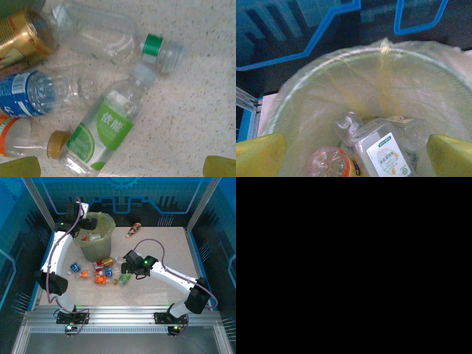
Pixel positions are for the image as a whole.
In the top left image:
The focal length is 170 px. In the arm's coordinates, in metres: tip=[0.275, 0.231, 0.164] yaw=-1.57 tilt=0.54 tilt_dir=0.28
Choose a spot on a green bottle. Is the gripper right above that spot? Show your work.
Green bottle: at (105, 132)
Spot straight below the gripper: (137, 133)
Error right in the image ≈ -0.033 m
Error up in the image ≈ 0.008 m
Image right, in the arm's axes = (cos(yaw), sin(yaw)) = (cos(-1.57), sin(-1.57)) = (0.001, -1.000)
Image up, in the arm's axes = (-sin(yaw), cos(yaw)) = (1.000, 0.001)
Move = error right × image right + error up × image up = -0.033 × (0.001, -1.000) + 0.008 × (1.000, 0.001) = (0.008, 0.033) m
Target = tip + move = (0.275, 0.231) + (0.008, 0.033) = (0.283, 0.264) m
Distance to move = √(0.008² + 0.033²) = 0.034 m
Lined up (within 0.02 m)? 0.034 ≥ 0.02, so no
